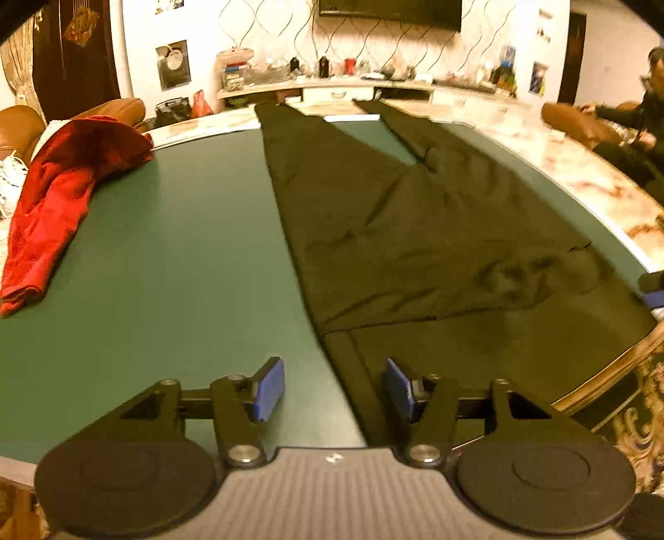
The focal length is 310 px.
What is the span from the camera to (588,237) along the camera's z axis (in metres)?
0.26

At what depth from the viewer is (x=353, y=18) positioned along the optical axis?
1.61 metres

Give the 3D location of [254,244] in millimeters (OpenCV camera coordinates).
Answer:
(-73, -34, 268)

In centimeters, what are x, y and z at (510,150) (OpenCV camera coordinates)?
(30.5, -23.3, 44.4)

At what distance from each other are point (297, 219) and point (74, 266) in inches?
10.46

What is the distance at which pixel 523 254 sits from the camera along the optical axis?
9.35 inches

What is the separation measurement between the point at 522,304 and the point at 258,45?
7.894 ft

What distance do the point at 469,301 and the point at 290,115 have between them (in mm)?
572

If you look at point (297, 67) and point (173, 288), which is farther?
point (297, 67)

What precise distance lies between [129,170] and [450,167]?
53.6 centimetres

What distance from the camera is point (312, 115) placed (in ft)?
1.87

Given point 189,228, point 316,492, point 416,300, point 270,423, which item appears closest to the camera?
point 316,492

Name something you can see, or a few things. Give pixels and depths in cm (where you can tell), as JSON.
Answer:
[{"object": "green table mat", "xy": [166, 270], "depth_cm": 24.7}, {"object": "red garment", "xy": [62, 200]}, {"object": "person", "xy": [638, 124]}]

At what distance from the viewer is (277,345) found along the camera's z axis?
193 millimetres

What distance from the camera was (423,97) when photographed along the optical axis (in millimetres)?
1867

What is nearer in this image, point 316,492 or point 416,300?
point 316,492

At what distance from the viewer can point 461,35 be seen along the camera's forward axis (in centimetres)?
173.4

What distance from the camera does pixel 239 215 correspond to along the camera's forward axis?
304mm
